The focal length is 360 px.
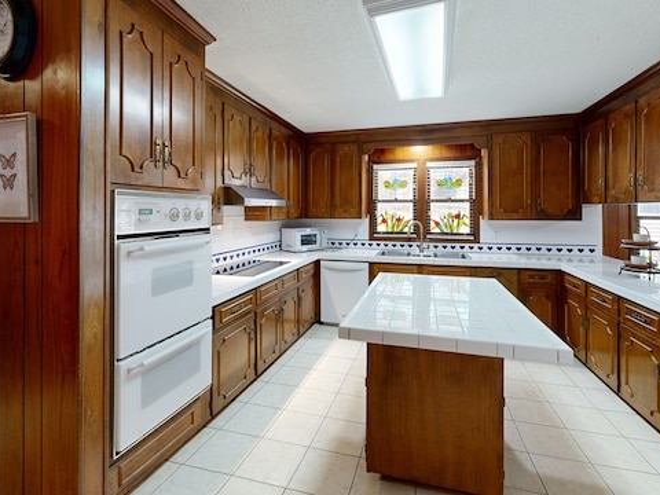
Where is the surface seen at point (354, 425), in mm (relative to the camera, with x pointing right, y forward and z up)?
(160, 2344, -1161)

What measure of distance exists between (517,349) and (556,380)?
2.17 metres

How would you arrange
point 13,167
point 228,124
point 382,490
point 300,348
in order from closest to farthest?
point 13,167
point 382,490
point 228,124
point 300,348

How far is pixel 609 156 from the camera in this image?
3194 mm

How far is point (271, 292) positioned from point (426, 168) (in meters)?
2.63

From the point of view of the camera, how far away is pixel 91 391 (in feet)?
4.98

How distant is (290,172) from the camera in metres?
4.31

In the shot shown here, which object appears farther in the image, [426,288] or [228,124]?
[228,124]

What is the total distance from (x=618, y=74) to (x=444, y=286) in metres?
2.11

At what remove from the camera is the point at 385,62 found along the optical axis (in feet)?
7.74

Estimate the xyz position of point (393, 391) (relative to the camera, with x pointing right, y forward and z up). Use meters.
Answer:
(0.31, 1.75, -0.70)

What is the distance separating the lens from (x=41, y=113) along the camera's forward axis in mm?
1487

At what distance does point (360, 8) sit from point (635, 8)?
1.41 m

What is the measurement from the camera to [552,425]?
2.31 m

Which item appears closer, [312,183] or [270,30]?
[270,30]

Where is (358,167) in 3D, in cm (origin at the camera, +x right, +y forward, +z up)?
(36, 451, 101)

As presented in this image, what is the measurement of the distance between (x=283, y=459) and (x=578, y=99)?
12.4 feet

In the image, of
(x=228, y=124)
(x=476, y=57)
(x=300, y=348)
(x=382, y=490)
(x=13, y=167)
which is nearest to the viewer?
(x=13, y=167)

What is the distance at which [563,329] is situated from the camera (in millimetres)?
3473

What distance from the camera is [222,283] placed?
2701 millimetres

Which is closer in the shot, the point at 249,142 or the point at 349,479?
the point at 349,479

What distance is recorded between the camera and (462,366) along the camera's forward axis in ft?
5.45

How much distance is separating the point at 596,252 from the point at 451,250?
60.3 inches
